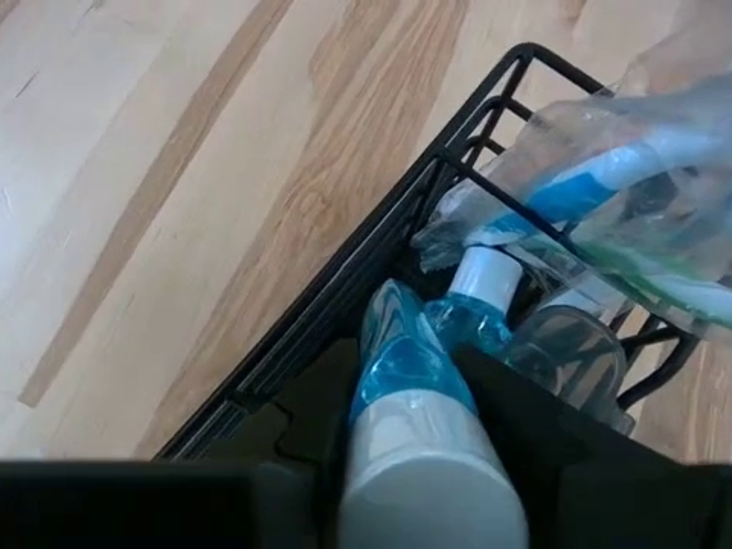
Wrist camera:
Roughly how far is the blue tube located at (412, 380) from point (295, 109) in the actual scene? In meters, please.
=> roughly 0.186 m
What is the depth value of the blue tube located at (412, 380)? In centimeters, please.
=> roughly 7.7 cm
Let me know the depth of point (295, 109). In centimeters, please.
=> roughly 23.2 cm
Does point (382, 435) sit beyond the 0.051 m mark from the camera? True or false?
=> true
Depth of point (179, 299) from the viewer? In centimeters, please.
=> roughly 20.7 cm
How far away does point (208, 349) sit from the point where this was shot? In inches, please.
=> roughly 8.0 in
